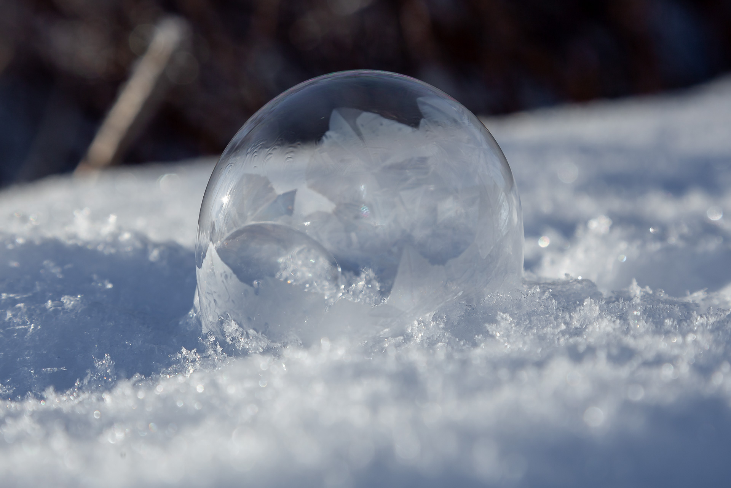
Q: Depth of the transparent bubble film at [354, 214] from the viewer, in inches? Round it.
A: 4 inches
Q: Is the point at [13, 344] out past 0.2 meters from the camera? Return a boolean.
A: false
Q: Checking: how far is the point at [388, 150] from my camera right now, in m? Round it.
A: 0.11 meters
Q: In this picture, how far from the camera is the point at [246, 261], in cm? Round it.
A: 11 centimeters
